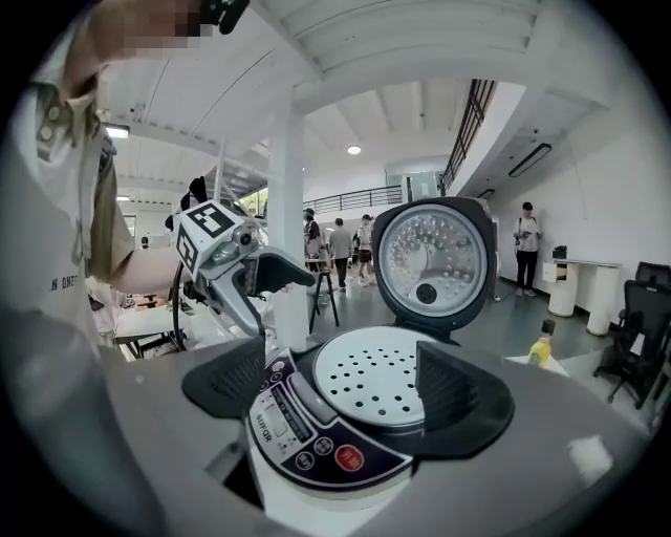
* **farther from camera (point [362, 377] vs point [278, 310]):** Point [278, 310]
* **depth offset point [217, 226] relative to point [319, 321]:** -174.9 centimeters
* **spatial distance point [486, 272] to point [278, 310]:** 142.5 centimeters
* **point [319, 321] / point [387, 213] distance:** 183.4 centimeters
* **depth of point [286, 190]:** 119.6 centimeters
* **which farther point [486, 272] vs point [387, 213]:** Point [387, 213]
